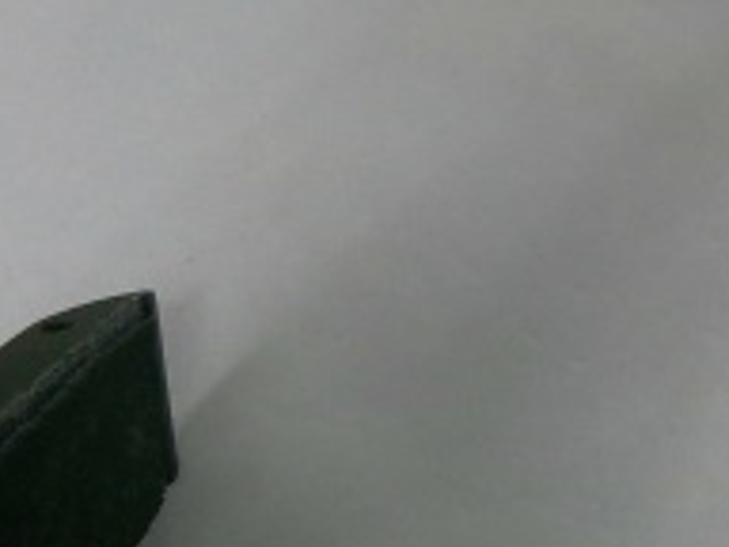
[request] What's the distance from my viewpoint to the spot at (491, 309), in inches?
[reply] 4.1
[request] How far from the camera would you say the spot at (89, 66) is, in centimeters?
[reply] 12.9
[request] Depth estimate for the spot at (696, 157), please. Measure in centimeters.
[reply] 10.9
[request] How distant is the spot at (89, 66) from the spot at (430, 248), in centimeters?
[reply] 6.0
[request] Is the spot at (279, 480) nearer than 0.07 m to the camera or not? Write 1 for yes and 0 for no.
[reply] 0
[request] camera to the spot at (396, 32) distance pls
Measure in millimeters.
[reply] 125
